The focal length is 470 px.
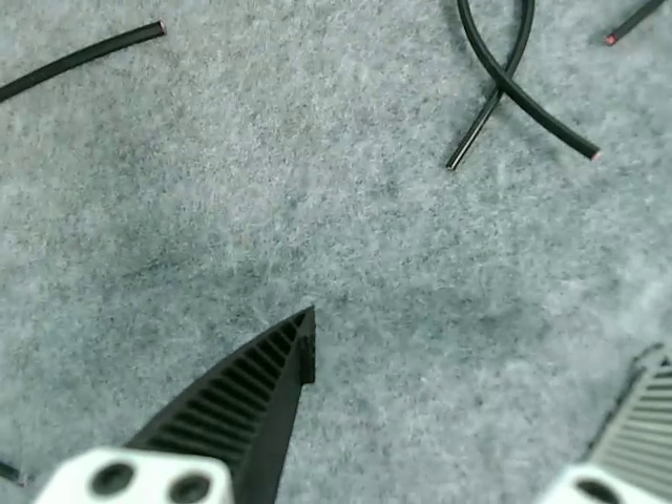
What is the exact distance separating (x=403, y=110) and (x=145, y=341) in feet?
0.418

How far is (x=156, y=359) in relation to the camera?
0.589ft

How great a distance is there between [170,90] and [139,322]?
9.1 centimetres

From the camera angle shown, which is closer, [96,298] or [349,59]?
[349,59]

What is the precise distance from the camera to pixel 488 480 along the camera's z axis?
144mm

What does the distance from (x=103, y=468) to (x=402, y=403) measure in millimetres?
99

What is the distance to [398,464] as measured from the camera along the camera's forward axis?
0.491 feet

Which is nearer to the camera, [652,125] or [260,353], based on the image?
[260,353]

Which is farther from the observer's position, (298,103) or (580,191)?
(298,103)

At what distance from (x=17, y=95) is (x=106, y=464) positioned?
7.79 inches

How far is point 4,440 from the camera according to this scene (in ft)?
0.648

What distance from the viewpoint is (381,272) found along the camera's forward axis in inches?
6.21

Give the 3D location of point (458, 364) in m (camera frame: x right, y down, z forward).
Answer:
(0.038, 0.035, 0.148)

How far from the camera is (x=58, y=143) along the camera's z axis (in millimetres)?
199

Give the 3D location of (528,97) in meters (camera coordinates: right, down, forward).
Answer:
(0.057, -0.046, 0.140)

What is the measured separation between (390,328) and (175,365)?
82mm

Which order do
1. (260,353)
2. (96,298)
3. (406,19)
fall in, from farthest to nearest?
(96,298) → (406,19) → (260,353)

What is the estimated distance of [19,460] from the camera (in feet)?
0.639

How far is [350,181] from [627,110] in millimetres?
87

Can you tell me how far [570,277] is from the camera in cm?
14.2

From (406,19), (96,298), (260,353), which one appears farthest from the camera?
(96,298)

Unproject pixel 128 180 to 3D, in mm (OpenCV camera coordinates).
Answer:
(-82, -28, 188)

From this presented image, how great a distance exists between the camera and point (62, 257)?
195 mm
